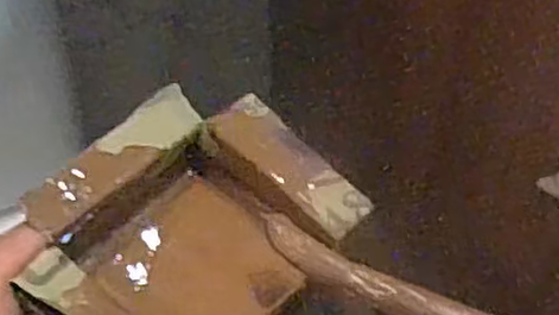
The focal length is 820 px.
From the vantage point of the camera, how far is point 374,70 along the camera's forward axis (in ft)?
2.159

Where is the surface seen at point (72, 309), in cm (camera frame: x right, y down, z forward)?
(-5.3, 3.9, 21.1)

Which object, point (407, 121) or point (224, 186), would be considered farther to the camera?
point (407, 121)

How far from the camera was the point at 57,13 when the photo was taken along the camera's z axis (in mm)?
616

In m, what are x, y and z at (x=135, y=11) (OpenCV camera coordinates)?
(-0.114, -0.116, 0.655)

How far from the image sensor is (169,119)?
0.260 m

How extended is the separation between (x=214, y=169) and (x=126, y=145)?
0.096 feet

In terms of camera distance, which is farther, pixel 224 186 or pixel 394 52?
pixel 394 52

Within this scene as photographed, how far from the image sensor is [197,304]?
0.233 meters

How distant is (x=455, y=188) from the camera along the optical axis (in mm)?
640

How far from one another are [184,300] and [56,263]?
0.121 ft

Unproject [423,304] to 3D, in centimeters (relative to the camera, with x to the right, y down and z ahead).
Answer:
(3.8, 3.9, 21.7)

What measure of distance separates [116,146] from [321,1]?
429 millimetres

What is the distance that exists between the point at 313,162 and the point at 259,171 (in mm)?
17

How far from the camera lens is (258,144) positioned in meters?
0.253

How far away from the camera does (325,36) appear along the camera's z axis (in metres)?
0.661

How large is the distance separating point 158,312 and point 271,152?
0.195ft

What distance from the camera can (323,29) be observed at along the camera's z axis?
0.659 meters

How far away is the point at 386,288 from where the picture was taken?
219mm

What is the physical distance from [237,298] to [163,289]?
0.074 ft
